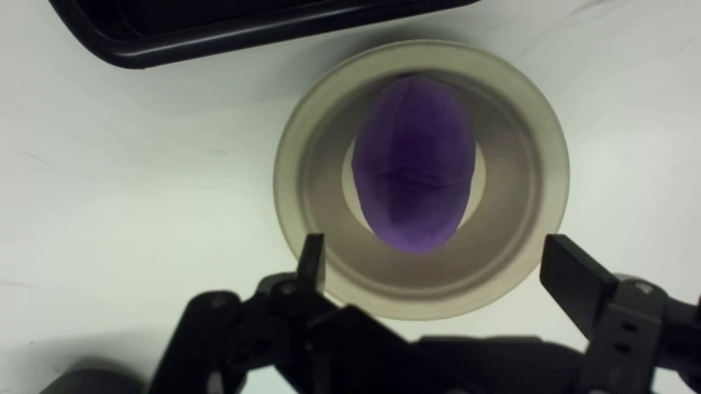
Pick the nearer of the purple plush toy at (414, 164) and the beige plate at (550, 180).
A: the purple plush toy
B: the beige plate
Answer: A
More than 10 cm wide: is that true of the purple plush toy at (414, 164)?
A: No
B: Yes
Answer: A
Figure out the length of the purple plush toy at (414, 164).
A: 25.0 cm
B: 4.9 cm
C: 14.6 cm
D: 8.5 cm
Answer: D
